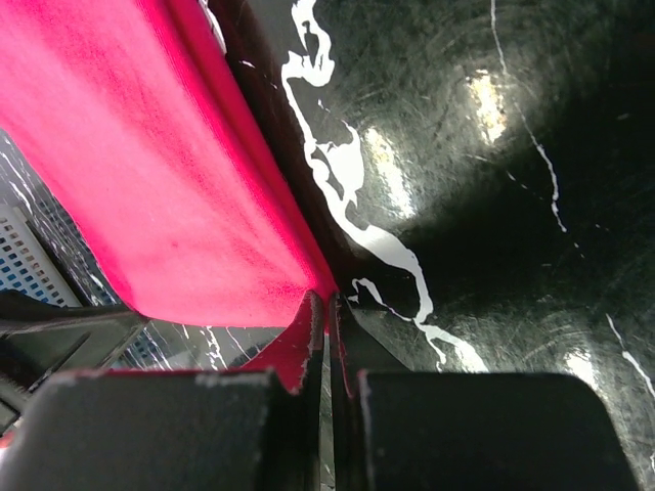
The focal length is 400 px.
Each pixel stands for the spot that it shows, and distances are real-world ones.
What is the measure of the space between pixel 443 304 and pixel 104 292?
1.313ft

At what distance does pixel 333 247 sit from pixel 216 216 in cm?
5.2

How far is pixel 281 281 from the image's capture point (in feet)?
0.510

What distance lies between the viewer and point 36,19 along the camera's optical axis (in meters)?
0.165

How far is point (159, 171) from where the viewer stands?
170 millimetres

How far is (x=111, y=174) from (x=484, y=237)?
0.611 feet

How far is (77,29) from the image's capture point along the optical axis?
151mm

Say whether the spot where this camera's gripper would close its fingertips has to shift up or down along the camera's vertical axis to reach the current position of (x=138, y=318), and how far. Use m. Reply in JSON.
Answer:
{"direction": "down", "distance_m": 0.030}

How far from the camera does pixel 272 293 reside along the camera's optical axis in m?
0.164

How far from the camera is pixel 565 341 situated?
0.325 feet

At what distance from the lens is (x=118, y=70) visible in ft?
0.485

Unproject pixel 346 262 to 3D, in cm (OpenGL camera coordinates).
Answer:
(0.5, -0.4, -13.8)

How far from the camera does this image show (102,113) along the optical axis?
17.4 cm

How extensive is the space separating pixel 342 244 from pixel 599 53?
0.282 ft

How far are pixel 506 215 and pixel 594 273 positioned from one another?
22 millimetres

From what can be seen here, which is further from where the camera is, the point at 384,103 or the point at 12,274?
the point at 12,274

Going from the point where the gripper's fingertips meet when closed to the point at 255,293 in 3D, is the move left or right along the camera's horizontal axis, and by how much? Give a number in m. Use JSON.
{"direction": "left", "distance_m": 0.031}

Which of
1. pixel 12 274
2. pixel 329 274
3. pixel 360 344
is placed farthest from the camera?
pixel 12 274

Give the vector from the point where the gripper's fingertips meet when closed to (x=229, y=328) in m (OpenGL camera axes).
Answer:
(-0.060, -0.028, -0.092)

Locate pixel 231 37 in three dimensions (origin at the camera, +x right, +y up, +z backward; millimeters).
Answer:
(-30, 64, -120)

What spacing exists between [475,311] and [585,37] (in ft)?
0.231

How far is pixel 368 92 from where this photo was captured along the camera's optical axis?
100mm

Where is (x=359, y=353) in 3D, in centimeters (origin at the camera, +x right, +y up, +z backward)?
(0.6, -2.3, -9.0)

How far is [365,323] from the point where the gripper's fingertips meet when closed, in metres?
0.017

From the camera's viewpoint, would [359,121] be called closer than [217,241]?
Yes

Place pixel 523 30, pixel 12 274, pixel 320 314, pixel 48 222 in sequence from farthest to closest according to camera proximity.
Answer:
1. pixel 12 274
2. pixel 48 222
3. pixel 320 314
4. pixel 523 30

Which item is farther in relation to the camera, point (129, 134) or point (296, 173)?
point (129, 134)
